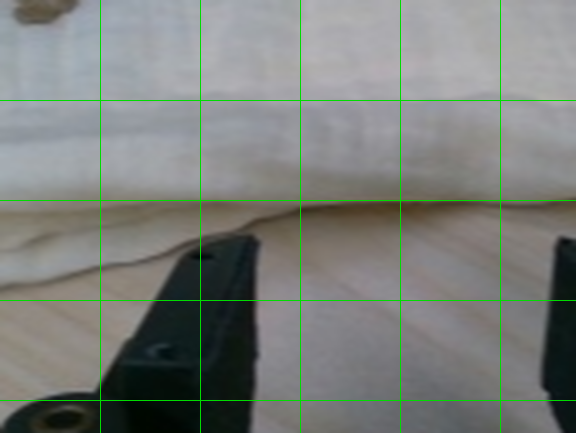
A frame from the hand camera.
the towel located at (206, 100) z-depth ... 163 mm
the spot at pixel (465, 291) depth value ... 138 mm
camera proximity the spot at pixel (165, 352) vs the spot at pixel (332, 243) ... The spot at pixel (165, 352)
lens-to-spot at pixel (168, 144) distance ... 148 mm
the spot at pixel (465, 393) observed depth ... 127 mm
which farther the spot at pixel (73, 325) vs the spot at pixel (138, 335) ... The spot at pixel (73, 325)
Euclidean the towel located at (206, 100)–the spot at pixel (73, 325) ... 55 mm
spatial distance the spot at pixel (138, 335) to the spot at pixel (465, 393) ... 73 mm
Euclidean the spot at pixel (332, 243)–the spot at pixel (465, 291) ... 28 mm
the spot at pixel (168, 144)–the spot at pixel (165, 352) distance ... 81 mm
